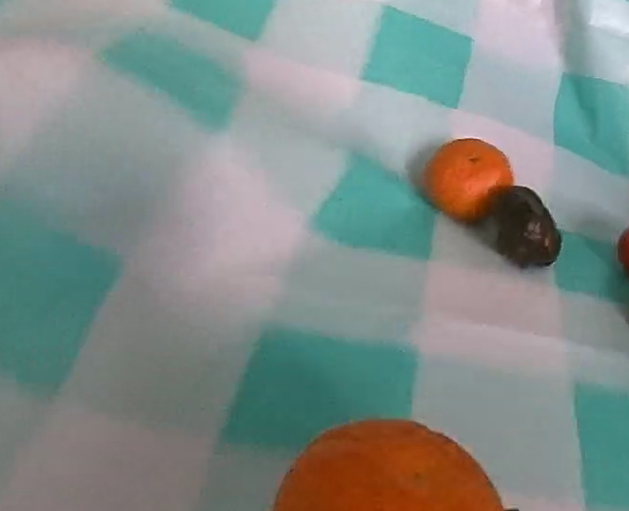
does pixel (254, 147) sit further than 100 millimeters away from the lens -> yes
If I'm looking through this camera, how far away is pixel (91, 118) in mm? -> The depth is 189 millimeters.
Depth reading at pixel (288, 307) in mm? -> Around 216 millimeters.
What's the range from the camera to pixel (135, 95) in mm? -> I'd say 199 millimeters.
between pixel (9, 493) and pixel (51, 80) which is further from camera -> Pixel (51, 80) is deeper.
Guess how far pixel (316, 339) is from the lens. (in mm) -> 205 millimeters from the camera.
